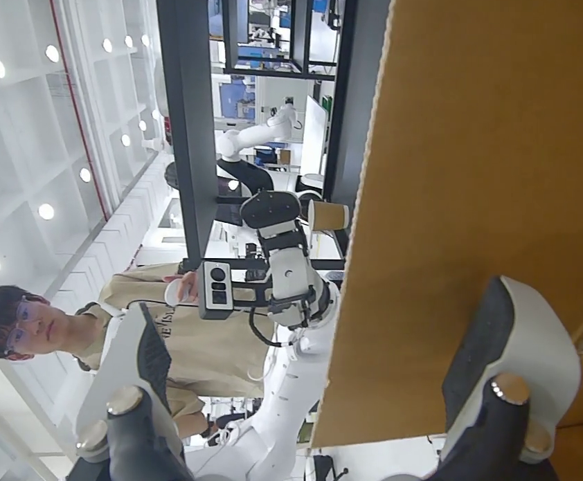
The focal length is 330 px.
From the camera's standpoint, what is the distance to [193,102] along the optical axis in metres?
0.607

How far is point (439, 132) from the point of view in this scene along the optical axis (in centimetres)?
9.3

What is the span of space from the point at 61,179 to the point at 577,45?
5380 mm

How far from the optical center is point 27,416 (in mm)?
3352

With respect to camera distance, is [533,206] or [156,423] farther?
[533,206]

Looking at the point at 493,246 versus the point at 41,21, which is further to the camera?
the point at 41,21

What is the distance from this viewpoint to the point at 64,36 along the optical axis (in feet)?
13.573

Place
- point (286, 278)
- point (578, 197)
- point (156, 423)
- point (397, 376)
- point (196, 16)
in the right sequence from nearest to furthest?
point (156, 423)
point (578, 197)
point (397, 376)
point (286, 278)
point (196, 16)

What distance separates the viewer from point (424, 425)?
0.516ft

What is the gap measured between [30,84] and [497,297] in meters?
5.242

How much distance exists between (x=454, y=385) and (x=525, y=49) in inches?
3.71

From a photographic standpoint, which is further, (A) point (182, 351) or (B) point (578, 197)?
(A) point (182, 351)

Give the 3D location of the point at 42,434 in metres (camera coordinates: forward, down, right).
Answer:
(3.520, 2.094, -2.689)

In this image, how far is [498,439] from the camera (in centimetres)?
5.7

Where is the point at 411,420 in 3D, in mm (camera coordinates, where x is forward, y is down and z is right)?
(155, 92, 58)

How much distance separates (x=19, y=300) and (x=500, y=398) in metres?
1.146

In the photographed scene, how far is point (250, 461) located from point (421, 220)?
58.1 centimetres

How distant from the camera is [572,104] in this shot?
0.091 meters

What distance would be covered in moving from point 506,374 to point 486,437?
0.016 metres

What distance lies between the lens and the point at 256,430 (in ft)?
1.820

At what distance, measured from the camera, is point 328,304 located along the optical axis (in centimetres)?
41.5

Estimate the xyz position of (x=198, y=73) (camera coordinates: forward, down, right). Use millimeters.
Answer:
(643, -298, -174)

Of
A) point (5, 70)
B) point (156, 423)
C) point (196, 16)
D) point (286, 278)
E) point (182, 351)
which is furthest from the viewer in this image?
point (5, 70)
